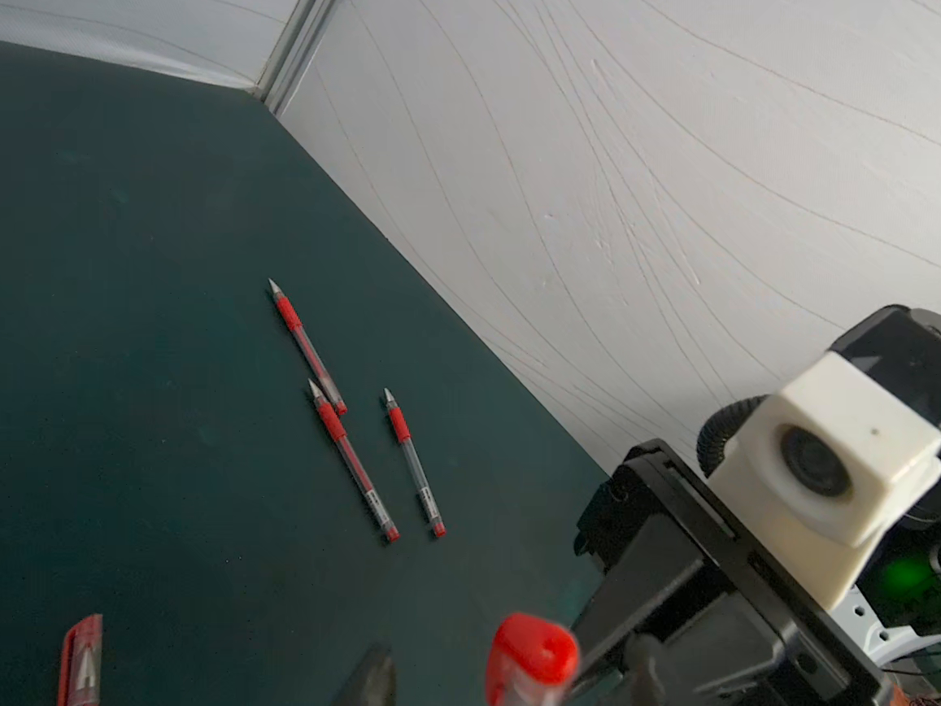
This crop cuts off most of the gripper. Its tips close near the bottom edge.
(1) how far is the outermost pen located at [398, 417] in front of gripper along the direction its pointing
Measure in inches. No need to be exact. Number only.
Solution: 13
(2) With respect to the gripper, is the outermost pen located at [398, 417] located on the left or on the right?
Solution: left
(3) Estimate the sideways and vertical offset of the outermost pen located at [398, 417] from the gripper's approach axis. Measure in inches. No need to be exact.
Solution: 4 left; 6 down
